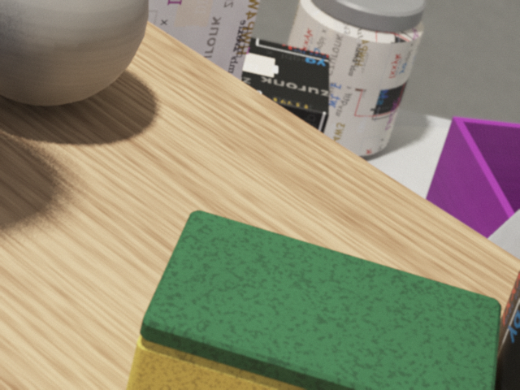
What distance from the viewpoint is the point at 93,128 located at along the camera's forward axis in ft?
1.69

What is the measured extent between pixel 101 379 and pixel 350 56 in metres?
0.65

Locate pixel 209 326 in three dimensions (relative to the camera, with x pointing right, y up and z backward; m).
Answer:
(-0.012, -0.031, -0.371)

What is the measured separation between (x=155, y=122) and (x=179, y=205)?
5.1 centimetres

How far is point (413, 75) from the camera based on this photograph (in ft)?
9.64

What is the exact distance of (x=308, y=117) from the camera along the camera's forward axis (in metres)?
0.89

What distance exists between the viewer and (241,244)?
40.4 cm

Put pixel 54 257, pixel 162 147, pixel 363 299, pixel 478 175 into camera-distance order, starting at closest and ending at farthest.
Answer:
pixel 363 299
pixel 54 257
pixel 162 147
pixel 478 175

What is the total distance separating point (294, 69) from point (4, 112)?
1.394 ft

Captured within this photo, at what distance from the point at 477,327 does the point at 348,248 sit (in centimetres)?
9.8

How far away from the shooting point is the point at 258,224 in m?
0.49

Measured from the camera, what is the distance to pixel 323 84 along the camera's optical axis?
2.995ft

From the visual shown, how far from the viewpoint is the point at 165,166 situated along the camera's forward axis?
1.659 feet

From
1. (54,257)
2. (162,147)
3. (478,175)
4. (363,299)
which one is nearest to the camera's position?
(363,299)

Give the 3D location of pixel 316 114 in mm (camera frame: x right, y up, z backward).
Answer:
(32, 46, -883)

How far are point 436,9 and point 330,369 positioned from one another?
2.92 meters

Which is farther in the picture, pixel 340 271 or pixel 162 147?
pixel 162 147

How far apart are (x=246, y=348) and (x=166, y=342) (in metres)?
0.02

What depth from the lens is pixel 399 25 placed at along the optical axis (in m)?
1.03

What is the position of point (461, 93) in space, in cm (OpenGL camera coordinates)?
(37.6, 18.9, -292.1)

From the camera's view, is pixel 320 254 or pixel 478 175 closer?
pixel 320 254

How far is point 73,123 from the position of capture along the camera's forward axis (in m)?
0.52

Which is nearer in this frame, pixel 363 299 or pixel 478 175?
pixel 363 299
